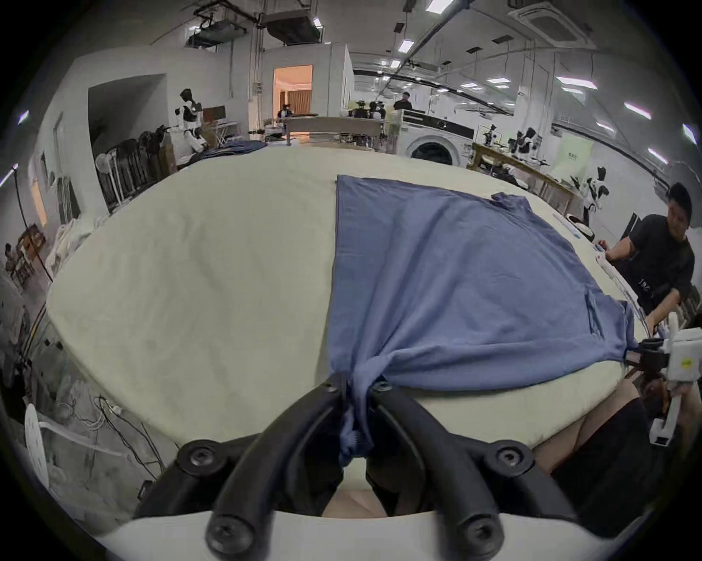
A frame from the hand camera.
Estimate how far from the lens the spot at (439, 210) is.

354 millimeters

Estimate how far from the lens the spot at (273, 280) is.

214 millimeters

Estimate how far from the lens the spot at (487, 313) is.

202 millimeters

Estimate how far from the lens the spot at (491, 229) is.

338 millimeters

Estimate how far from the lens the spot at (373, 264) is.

242 millimeters

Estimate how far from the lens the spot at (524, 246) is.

320 millimeters

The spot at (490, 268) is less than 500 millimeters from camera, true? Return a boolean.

true

